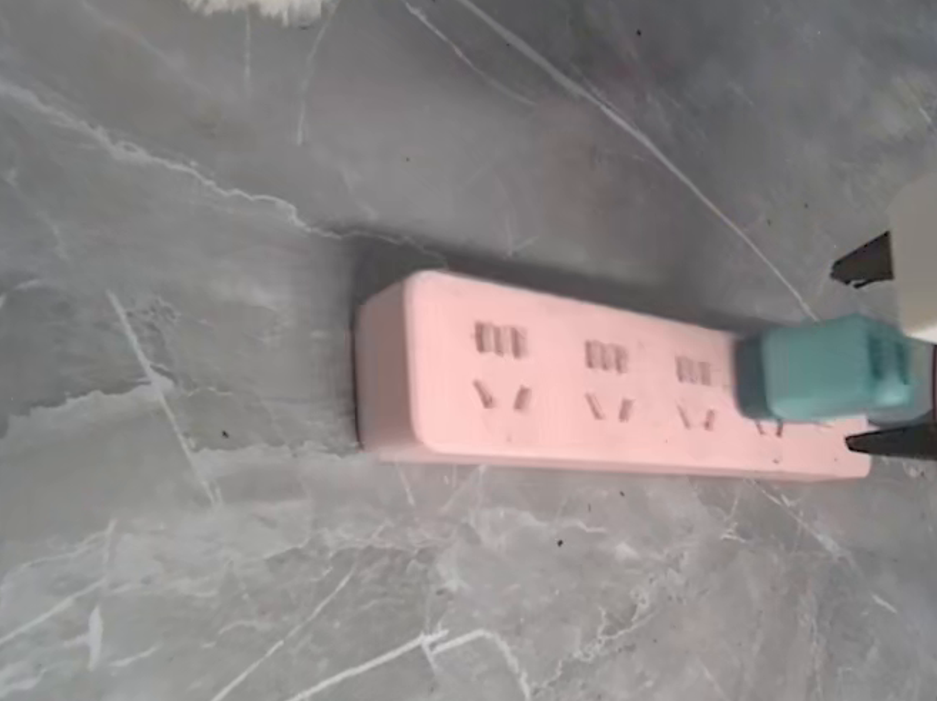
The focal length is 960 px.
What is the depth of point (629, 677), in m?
0.31
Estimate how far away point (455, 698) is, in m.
0.26
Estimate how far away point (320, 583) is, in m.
0.24
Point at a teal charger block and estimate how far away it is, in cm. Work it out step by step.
Pixel: (819, 374)
Edges: (736, 368), (923, 368)
Span in the image = 923 - 736 = 187 px
Physical span ~ 5.8 cm
Depth = focal length * physical span / span in the image = 960 * 5.8 / 187 = 29.8 cm
